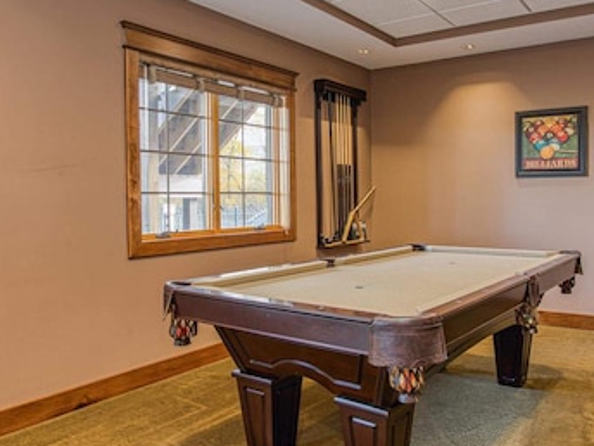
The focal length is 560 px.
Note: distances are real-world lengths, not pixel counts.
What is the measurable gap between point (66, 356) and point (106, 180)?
1014 millimetres

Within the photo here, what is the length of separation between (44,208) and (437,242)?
355cm

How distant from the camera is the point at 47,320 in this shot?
3.12 m

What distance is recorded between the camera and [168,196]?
12.6ft

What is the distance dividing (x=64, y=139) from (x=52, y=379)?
4.27 ft

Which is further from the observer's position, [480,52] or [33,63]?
[480,52]

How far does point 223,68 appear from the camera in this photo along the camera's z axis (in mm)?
4088

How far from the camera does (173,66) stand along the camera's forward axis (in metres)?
3.77

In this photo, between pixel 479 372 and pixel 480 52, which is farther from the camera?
pixel 480 52

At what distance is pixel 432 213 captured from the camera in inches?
214

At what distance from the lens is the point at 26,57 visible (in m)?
3.04

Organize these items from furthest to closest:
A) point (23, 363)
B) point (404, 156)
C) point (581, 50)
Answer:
point (404, 156) → point (581, 50) → point (23, 363)

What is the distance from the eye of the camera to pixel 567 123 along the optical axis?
4611mm

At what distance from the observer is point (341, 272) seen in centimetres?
294

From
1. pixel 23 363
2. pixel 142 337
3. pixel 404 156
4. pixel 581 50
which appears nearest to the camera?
pixel 23 363

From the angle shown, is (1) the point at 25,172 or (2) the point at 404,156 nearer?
(1) the point at 25,172

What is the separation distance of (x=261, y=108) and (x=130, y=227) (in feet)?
5.29

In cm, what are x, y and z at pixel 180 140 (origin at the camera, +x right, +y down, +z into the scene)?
(-78, -56, 391)

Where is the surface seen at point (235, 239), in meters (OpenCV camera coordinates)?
(-0.44, 0.12, 4.20)

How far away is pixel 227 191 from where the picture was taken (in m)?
4.27

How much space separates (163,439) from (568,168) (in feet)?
12.6

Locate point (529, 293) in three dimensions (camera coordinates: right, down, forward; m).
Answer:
(1.05, 0.32, 2.44)

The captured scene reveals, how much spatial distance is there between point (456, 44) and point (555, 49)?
2.80 ft
